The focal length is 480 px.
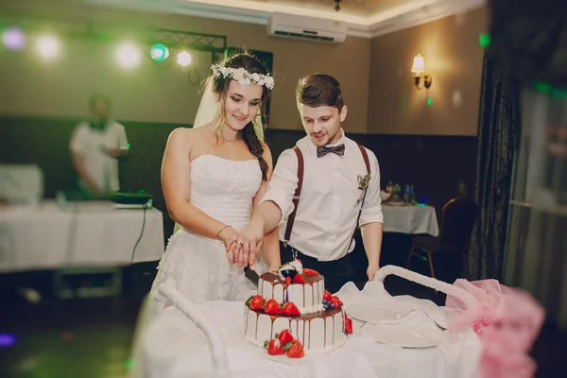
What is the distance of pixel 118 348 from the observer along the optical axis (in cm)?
112

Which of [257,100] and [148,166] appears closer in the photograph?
[257,100]

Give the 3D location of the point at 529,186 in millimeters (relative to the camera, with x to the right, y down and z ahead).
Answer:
(191, -2, 369)

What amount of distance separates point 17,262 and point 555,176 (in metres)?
0.55

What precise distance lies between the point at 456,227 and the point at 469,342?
10.5 ft

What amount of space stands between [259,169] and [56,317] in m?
1.47

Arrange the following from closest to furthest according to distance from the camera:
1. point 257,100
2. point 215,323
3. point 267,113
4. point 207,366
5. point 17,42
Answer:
1. point 17,42
2. point 207,366
3. point 215,323
4. point 257,100
5. point 267,113

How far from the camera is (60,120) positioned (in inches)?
21.5

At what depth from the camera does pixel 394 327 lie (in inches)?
49.9

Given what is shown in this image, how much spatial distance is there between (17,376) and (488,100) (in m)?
4.42

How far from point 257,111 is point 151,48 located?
3817 mm

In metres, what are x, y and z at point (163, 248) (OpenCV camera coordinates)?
(-0.95, 0.46, 3.74)

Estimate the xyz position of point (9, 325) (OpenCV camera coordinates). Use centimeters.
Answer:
(-35, 17, 60)

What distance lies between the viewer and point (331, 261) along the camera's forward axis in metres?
1.94

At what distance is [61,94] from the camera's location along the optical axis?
548 mm

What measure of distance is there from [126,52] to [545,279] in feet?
2.05

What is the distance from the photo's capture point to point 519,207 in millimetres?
4109

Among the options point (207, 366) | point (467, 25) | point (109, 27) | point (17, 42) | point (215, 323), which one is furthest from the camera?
point (467, 25)

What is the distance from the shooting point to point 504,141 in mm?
4371

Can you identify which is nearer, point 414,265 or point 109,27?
point 109,27

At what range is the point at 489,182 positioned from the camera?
4.55 meters

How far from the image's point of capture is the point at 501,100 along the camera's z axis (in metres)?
4.39

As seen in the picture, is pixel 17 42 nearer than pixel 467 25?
Yes
